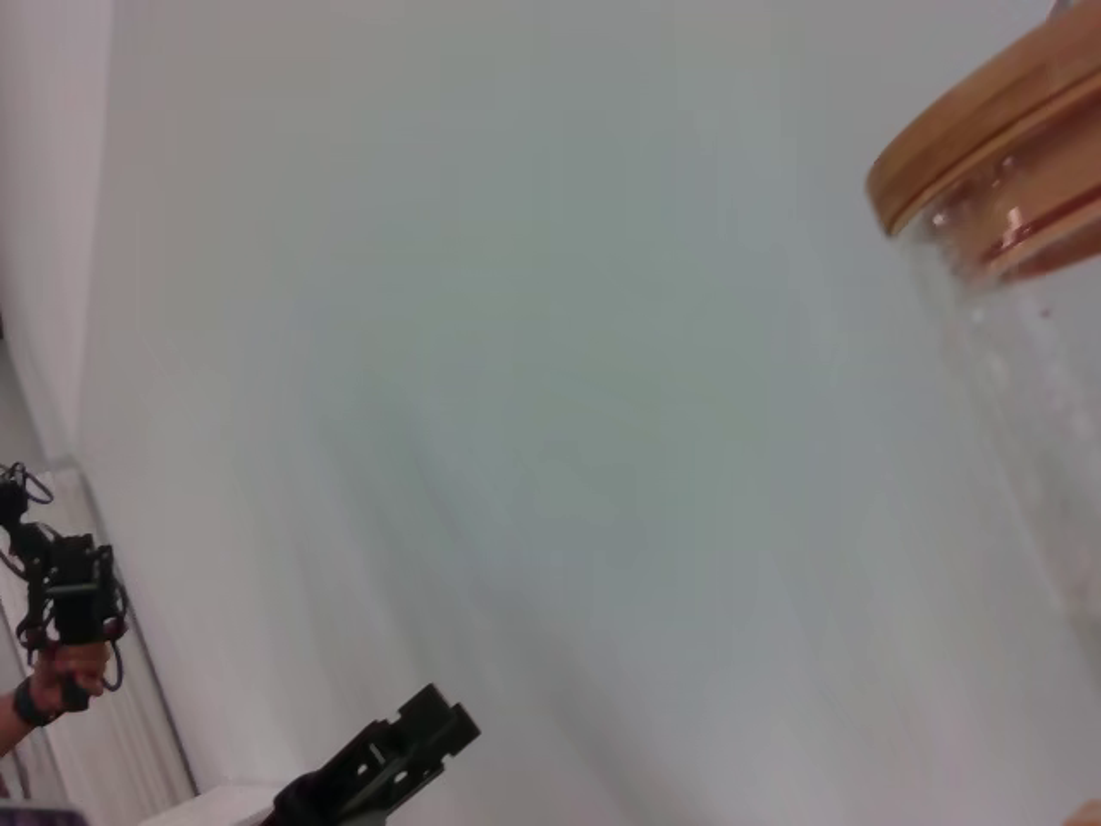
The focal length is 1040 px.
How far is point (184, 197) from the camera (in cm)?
123.6
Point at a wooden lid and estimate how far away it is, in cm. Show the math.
Pixel: (1045, 76)
Edges: (967, 79), (1013, 145)
Size in pixels = √((1013 - 967)² + (145 - 79)²) = 80 px
Real size ≈ 1.6 cm
Depth = focal length · real size / size in pixels = 1040 · 1.6 / 80 = 20.8 cm
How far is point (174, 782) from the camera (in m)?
2.600
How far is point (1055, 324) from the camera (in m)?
0.224
